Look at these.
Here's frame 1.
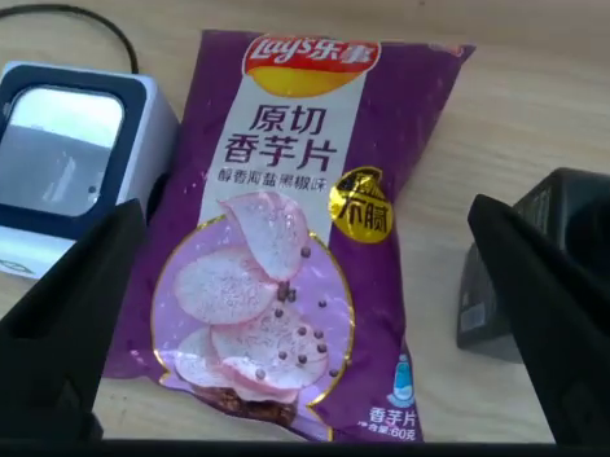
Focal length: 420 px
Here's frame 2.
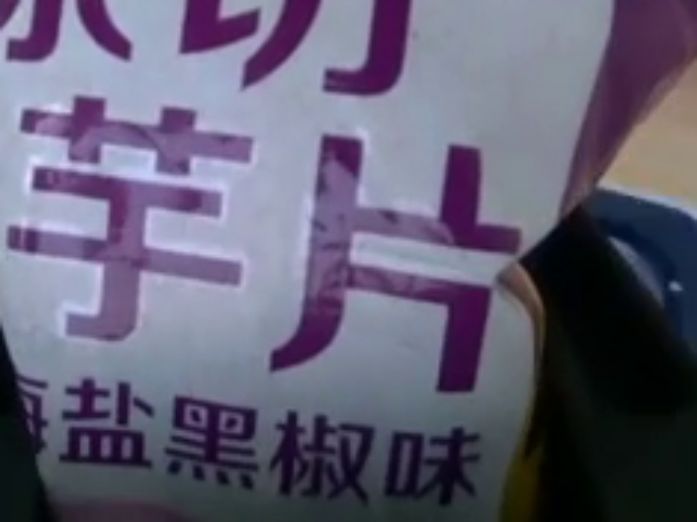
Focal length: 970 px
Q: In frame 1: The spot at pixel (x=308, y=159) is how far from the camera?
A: around 20.3 centimetres
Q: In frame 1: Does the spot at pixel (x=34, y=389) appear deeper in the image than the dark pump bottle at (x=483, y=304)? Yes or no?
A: no
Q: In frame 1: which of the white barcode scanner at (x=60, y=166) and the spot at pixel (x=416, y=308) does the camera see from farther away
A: the spot at pixel (x=416, y=308)
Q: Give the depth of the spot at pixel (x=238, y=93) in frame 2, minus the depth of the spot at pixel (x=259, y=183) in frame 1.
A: -13.6 centimetres
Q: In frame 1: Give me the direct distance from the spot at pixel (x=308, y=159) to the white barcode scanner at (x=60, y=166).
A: around 13.3 centimetres
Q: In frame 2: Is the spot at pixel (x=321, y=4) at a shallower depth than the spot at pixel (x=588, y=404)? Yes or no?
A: yes
